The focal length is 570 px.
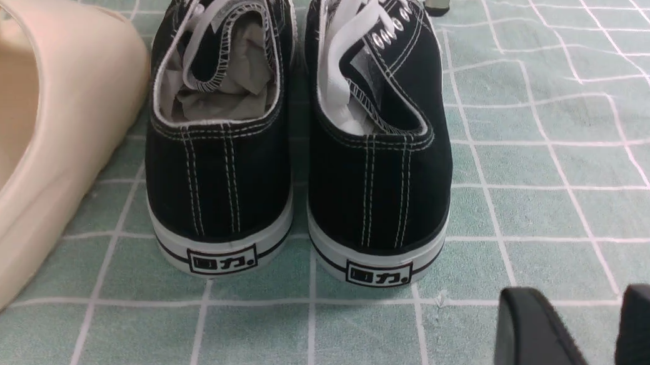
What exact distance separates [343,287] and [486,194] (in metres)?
0.105

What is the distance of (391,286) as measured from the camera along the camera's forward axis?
262mm

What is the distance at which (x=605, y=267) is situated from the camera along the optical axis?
0.918ft

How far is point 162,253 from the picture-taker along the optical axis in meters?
0.266

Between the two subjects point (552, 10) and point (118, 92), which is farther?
point (552, 10)

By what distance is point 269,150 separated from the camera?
252mm

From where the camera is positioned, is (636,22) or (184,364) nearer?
(184,364)

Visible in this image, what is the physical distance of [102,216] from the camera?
0.280 metres

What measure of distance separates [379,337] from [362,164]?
76 millimetres

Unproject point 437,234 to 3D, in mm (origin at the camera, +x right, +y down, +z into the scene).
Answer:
(52, 24, 259)

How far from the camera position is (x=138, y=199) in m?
0.291

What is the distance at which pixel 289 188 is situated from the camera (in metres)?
0.278

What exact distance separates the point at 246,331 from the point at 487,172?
0.168 meters

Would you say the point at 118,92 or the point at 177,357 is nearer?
the point at 177,357

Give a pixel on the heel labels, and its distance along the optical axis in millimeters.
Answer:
(378, 274), 255 millimeters

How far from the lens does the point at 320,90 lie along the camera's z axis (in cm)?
26.4

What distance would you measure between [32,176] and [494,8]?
0.382 m

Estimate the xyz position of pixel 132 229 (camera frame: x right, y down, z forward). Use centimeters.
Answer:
(-9.2, 2.3, 27.5)
